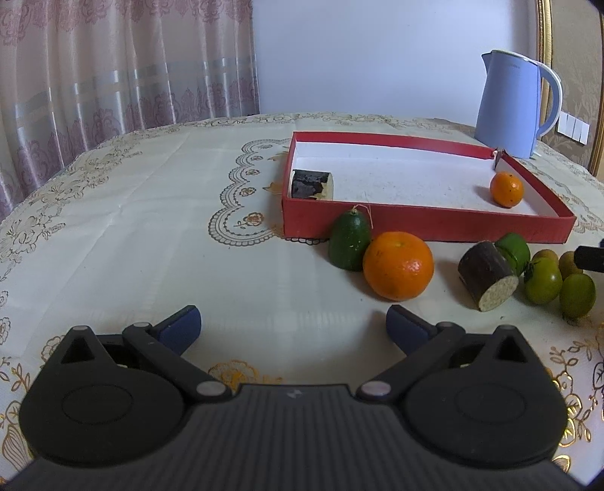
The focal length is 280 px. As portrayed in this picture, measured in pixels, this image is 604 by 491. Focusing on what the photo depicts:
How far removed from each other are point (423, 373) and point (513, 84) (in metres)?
0.628

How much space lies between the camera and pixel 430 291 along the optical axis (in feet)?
0.548

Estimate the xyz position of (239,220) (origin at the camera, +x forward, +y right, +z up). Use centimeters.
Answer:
(24.2, -4.8, 1.7)

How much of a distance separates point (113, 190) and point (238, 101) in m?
1.062

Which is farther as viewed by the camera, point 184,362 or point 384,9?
point 384,9

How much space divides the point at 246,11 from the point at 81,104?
86.2 centimetres

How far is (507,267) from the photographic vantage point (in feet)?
0.453

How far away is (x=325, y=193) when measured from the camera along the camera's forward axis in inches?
8.72

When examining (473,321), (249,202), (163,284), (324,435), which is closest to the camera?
(324,435)

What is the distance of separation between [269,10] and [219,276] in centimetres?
130.3

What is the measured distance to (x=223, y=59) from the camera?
1006 mm

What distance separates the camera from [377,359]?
0.130 metres

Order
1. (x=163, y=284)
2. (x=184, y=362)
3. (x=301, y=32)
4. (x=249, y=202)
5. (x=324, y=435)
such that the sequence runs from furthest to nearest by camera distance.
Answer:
(x=301, y=32), (x=249, y=202), (x=163, y=284), (x=184, y=362), (x=324, y=435)

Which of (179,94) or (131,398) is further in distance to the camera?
(179,94)

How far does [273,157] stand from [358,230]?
0.230 metres

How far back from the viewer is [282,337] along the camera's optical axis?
0.473 feet

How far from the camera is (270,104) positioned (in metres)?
1.234

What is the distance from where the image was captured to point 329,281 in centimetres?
17.9

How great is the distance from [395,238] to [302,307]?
0.227ft

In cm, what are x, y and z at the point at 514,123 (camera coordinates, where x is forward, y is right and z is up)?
(41.6, 45.9, 24.1)

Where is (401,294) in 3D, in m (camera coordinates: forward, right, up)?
(0.151, 0.061, -0.031)

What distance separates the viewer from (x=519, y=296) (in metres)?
0.155
